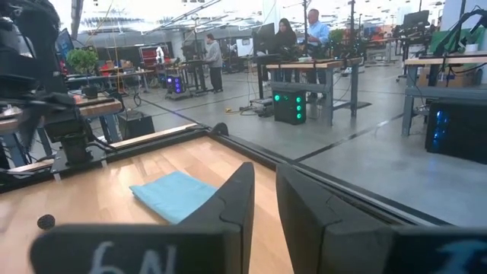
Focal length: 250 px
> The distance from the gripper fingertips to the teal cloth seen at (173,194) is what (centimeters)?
39.2
